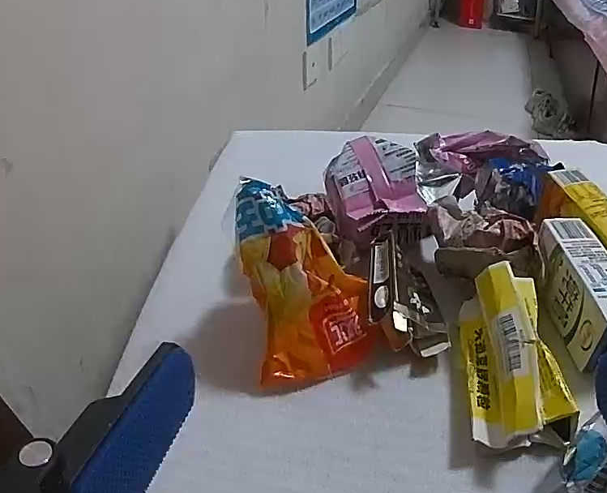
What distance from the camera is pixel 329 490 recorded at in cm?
25.0

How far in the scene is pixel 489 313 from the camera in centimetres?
29.1

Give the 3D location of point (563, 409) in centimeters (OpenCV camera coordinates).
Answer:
(14.1, 9.5, 24.1)

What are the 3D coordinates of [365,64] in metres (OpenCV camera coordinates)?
(0.193, -0.595, 1.553)

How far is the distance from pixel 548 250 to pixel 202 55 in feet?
1.899

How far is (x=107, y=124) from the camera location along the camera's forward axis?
1.811 feet

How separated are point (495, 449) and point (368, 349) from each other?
0.103 metres

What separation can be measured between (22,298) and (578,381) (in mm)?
512

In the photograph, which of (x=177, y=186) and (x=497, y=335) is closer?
(x=497, y=335)

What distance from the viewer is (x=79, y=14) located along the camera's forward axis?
458mm

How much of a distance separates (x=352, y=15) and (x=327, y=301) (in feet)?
4.072

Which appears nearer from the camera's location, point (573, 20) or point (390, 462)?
point (390, 462)

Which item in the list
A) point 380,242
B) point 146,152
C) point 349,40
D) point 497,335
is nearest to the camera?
point 497,335

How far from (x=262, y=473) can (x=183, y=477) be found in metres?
0.046

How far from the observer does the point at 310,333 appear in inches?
11.93

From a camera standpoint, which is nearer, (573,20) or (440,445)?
(440,445)

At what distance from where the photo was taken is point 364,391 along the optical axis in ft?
0.986

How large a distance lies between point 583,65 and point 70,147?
153.8 cm

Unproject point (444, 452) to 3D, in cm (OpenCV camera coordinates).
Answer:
(7.6, 11.9, 26.0)

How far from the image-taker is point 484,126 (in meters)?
1.581

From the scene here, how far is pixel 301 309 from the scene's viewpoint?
296mm

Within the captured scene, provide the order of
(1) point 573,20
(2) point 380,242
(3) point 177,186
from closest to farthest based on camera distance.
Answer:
(2) point 380,242 < (3) point 177,186 < (1) point 573,20

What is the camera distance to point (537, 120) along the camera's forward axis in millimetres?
1523
